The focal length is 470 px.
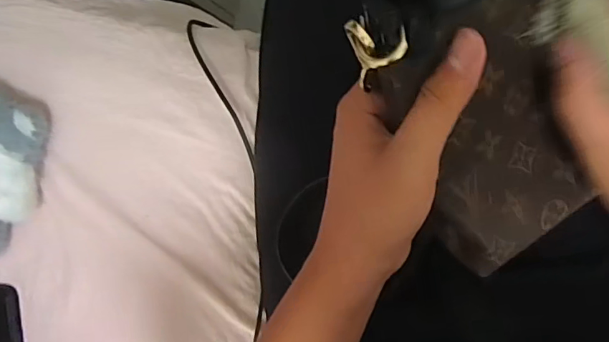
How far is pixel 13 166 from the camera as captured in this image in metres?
0.506

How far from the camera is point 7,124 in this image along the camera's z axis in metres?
0.490

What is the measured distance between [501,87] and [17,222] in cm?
51.1

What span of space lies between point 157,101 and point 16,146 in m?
0.136

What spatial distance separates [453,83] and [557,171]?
112mm

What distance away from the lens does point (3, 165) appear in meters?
0.500

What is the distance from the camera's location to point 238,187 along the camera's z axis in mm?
498

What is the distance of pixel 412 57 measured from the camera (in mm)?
193

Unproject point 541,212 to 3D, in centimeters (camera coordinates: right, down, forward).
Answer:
(13.7, 2.3, 25.3)

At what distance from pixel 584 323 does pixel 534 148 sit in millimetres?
285

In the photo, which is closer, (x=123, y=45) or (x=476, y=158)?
(x=476, y=158)

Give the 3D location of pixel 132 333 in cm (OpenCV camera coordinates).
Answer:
(-18.6, 18.1, 52.9)

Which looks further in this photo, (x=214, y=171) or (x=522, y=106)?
(x=214, y=171)

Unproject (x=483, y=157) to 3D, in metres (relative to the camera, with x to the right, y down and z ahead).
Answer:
(0.099, -0.007, 0.248)

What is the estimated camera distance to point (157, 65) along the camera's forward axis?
1.678 feet

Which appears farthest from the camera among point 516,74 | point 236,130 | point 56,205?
point 56,205

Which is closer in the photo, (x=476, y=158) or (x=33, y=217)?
(x=476, y=158)

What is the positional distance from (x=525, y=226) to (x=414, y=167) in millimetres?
94

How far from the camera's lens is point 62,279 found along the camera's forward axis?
20.76 inches

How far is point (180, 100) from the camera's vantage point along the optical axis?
0.510m

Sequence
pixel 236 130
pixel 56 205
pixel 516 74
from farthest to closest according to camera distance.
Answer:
pixel 56 205 → pixel 236 130 → pixel 516 74

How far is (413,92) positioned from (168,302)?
415 millimetres

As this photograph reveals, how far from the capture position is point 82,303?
52.9 cm
